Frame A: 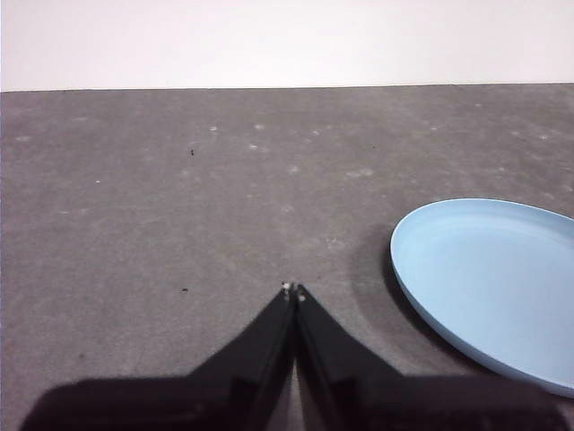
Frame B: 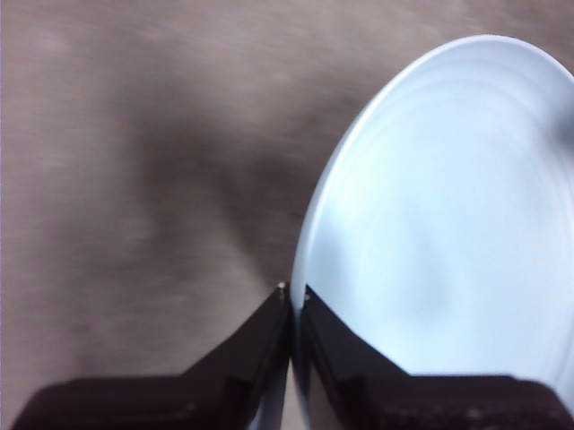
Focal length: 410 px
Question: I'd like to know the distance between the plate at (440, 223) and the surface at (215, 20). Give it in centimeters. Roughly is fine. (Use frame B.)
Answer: The distance is about 23 cm.

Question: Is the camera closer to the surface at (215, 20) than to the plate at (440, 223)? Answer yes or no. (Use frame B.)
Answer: No.

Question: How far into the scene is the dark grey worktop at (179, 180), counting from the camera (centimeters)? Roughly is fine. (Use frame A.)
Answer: Estimated at 44 cm.

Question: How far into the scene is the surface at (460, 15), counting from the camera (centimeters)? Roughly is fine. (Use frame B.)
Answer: Maybe 34 cm.

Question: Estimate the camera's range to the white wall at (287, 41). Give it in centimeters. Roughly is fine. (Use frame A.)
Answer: 72 cm from the camera.

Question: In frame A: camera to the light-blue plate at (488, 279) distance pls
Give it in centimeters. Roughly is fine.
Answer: It's about 32 cm away.

